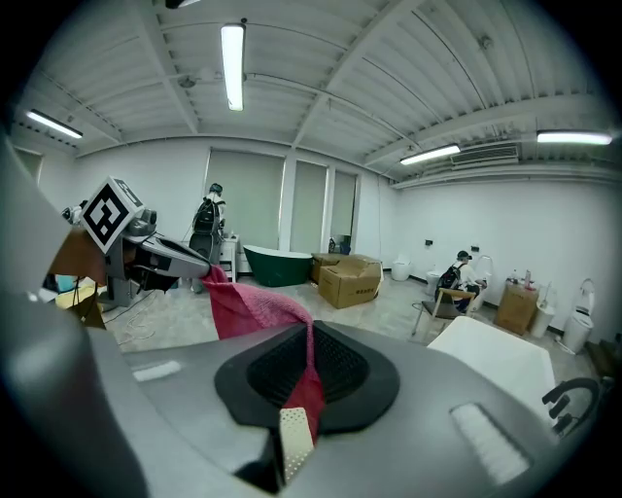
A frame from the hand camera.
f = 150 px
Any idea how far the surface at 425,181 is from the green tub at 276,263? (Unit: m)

I get 3.99 meters.

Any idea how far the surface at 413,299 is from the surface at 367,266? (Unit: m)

I get 1.31 meters.

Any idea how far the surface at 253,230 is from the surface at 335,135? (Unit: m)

I get 2.60 meters.

